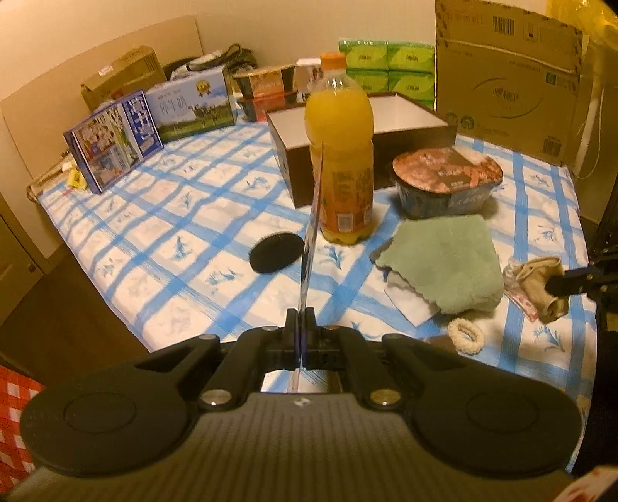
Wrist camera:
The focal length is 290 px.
Who's farther from the camera here, point x=508, y=73 or point x=423, y=45?
Answer: point x=423, y=45
depth of point x=283, y=80
Answer: 0.799 metres
So how far away from us is point x=246, y=268 in this picture?
Answer: 0.425 metres
Can you tell how far point x=325, y=74 is from the camera?
Answer: 0.295 metres
Measure the straight-line distance from point x=508, y=73 to point x=325, y=74.
Answer: 0.559 metres
What is the direct line distance between point x=472, y=237 and point x=283, y=80?
Answer: 0.749 metres
How far is point x=460, y=367 away from point x=246, y=268?
Answer: 0.380 metres
